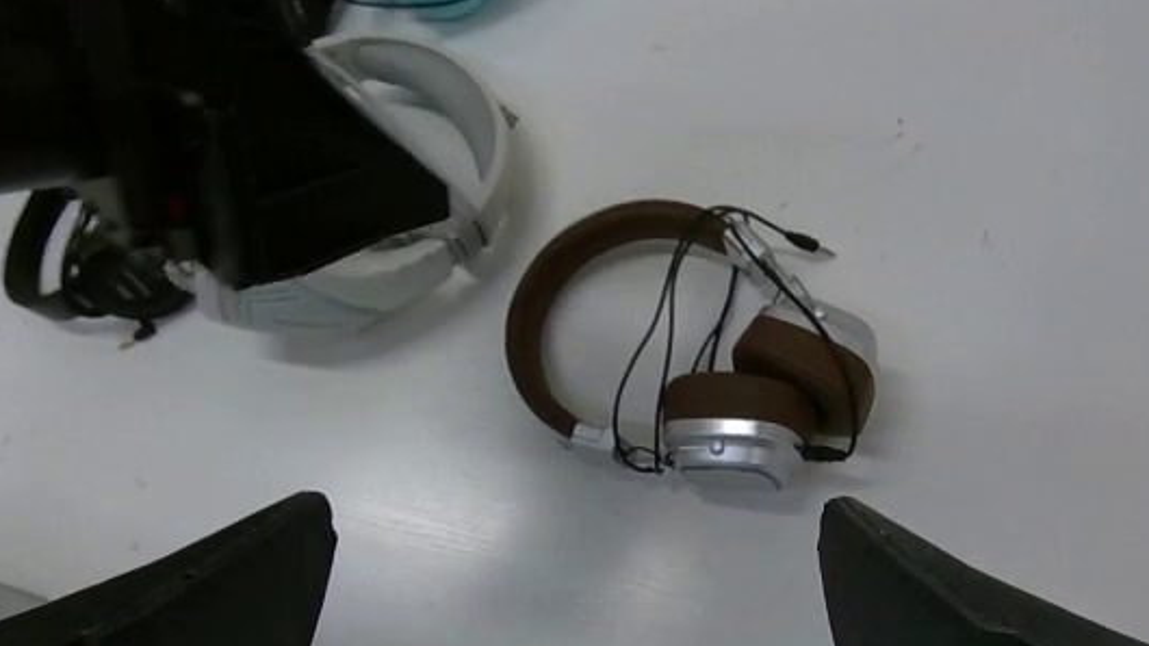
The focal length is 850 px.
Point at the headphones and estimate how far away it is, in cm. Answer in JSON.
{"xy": [742, 428], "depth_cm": 40.1}
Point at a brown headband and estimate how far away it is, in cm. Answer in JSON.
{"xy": [621, 226], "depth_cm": 50.3}
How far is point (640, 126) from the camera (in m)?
0.55
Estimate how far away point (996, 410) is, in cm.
44.9
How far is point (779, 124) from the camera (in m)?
0.53
